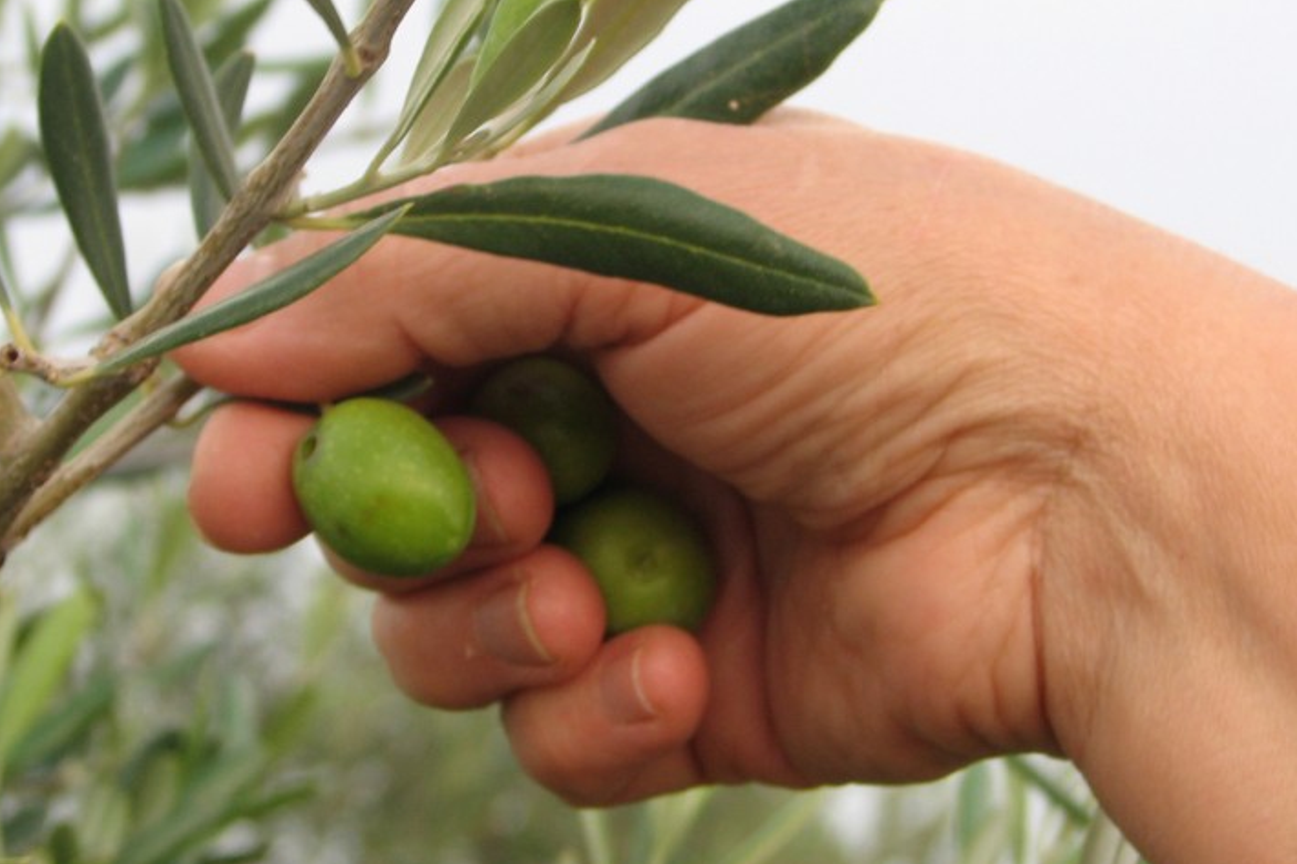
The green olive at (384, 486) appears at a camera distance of 35 cm.
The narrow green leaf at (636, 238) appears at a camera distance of 29 cm.
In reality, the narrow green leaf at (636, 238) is 1 cm wide.
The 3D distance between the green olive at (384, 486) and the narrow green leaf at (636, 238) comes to 7 cm.
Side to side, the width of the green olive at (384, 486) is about 2 cm.
